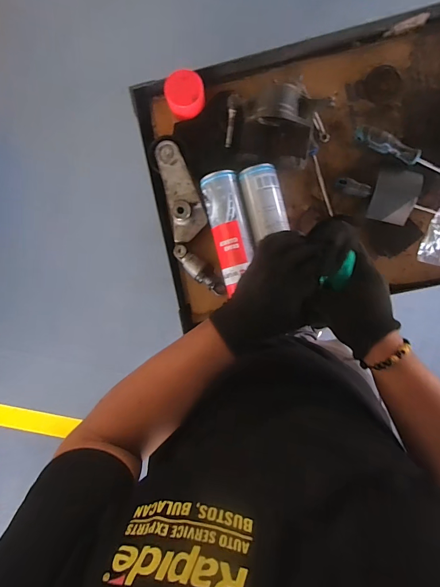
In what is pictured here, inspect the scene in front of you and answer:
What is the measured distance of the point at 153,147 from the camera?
1.931 feet

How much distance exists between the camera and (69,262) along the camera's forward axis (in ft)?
6.204

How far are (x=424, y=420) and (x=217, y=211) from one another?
0.410m

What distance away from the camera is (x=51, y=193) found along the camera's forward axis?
1709 millimetres

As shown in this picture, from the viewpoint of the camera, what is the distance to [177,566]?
0.682 feet

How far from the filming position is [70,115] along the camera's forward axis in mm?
1678

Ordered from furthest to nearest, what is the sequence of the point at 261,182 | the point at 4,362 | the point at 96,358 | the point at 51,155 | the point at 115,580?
the point at 96,358 > the point at 4,362 > the point at 51,155 > the point at 261,182 > the point at 115,580

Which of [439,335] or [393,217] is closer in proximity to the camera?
[393,217]

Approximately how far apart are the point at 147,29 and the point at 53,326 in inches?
64.88

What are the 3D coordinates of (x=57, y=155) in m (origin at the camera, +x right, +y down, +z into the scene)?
(-0.825, -0.699, 1.692)

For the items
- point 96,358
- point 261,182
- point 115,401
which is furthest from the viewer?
point 96,358

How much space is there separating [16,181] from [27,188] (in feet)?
0.180

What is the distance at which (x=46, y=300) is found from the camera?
1.881m

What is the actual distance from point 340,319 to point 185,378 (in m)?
0.192

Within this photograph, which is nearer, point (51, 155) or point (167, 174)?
point (167, 174)

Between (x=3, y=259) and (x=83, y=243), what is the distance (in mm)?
389

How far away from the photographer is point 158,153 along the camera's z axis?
0.587 meters

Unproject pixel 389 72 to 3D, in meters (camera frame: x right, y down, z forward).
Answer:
(0.295, -0.385, 0.578)

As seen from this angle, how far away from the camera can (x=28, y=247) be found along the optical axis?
5.733 feet

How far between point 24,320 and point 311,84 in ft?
6.043

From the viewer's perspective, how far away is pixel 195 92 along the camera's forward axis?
566mm

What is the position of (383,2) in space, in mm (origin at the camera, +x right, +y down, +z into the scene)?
(672, -1196, 1369)

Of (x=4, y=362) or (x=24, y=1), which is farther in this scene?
(x=4, y=362)
